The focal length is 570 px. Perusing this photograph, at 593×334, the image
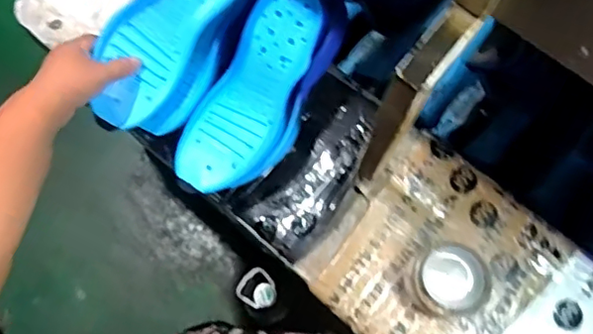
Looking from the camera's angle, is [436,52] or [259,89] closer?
[436,52]

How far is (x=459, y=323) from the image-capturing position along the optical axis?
27.42 inches

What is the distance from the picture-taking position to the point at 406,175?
0.73 m

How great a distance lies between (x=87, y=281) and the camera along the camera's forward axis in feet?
4.64

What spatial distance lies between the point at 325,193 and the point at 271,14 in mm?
229

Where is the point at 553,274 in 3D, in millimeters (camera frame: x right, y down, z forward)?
(300, 123, 705)

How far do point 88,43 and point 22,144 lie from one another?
17.6cm

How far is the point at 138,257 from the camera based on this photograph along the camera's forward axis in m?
1.42

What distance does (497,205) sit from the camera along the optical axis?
725mm

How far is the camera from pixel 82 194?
1421 mm

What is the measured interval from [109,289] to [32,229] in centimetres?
24.5

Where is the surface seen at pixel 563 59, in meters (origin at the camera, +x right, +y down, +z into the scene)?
(0.183, -0.075, 0.401)

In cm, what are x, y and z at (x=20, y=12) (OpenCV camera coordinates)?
(-39.9, -22.2, 77.0)

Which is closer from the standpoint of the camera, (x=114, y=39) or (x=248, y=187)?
(x=114, y=39)

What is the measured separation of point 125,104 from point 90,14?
0.858 feet

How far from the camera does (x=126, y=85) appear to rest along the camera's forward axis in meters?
0.60

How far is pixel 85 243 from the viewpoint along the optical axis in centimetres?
141.3

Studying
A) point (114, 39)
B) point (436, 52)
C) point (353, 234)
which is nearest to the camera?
point (436, 52)

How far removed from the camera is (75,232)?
140.9 cm

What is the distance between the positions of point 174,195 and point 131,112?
850 mm

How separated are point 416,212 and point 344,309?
0.485 feet

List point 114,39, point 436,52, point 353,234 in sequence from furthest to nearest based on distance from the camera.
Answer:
1. point 353,234
2. point 114,39
3. point 436,52
